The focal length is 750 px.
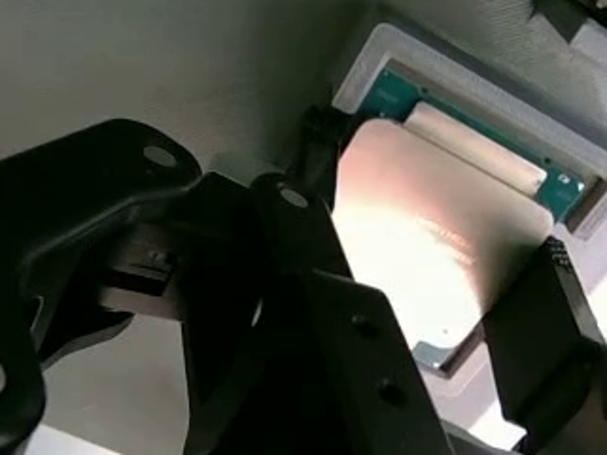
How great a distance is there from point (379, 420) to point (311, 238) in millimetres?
40

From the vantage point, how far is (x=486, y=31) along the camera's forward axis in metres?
0.14

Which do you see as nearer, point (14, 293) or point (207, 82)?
point (14, 293)

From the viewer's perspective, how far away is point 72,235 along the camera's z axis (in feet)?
0.30

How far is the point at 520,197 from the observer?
139mm

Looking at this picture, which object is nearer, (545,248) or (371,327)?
(371,327)

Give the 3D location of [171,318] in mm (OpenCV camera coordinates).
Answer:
(-21, 14, 119)

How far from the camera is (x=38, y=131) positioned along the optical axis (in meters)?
0.16

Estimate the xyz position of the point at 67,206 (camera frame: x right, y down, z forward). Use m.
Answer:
(-0.029, -0.002, 0.094)

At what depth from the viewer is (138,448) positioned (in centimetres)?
20.1

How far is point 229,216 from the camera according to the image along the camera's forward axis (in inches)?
4.62

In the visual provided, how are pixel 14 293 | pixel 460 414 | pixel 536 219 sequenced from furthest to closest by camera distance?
pixel 460 414
pixel 536 219
pixel 14 293

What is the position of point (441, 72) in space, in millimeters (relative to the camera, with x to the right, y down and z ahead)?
(24, -27, 131)

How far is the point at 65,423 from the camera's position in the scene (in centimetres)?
19.8

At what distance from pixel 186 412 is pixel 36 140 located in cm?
7.8

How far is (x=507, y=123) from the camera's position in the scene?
13.5 cm

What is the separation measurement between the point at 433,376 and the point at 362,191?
0.162ft

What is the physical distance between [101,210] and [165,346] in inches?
3.59

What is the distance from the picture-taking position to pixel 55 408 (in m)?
0.20

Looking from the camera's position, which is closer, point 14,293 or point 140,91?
point 14,293

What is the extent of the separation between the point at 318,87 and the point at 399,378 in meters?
0.08

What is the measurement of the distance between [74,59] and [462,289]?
8.8cm

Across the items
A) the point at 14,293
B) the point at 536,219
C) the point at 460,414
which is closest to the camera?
the point at 14,293
